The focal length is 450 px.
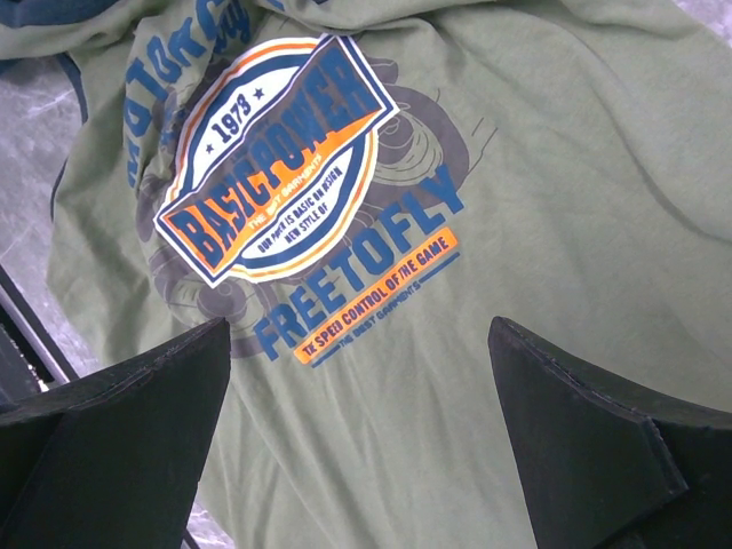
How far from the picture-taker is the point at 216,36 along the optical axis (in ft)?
0.818

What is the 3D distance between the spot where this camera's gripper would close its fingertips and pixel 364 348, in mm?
140

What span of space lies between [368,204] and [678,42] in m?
0.169

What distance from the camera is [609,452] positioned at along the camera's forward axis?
0.240 ft

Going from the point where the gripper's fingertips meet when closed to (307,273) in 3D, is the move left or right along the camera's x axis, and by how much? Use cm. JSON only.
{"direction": "left", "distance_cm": 3.8}

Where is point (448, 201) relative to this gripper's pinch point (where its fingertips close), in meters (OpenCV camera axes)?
(0.047, -0.058, 0.104)

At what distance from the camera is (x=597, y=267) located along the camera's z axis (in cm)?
23.8

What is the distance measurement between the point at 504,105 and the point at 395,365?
16.3cm

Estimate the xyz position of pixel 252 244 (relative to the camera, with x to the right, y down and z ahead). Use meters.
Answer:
(-0.080, -0.018, 0.294)

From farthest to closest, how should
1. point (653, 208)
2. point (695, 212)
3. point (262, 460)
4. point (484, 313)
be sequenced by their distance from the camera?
point (262, 460)
point (484, 313)
point (653, 208)
point (695, 212)

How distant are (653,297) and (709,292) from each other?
0.025 meters

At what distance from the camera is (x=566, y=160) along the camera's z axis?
231mm

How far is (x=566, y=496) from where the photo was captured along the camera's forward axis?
0.296 feet

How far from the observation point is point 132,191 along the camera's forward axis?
312mm

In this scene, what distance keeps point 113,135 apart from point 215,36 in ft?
0.351

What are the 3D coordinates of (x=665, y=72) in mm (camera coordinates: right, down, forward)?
(134, -92, 205)

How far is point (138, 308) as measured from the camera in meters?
0.324

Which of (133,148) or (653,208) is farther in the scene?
(133,148)

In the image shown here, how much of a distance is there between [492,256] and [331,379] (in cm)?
13.1

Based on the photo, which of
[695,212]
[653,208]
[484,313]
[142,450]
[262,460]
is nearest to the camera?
[142,450]

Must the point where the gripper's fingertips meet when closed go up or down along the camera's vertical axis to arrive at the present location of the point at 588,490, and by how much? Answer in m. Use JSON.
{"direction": "down", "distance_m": 0.021}

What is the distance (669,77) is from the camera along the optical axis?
0.204 meters

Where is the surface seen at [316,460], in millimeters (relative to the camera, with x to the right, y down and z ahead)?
(-41, 129, 308)

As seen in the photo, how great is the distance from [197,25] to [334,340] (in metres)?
0.197

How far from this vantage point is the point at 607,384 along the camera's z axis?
0.290ft

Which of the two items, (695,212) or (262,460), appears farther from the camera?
(262,460)
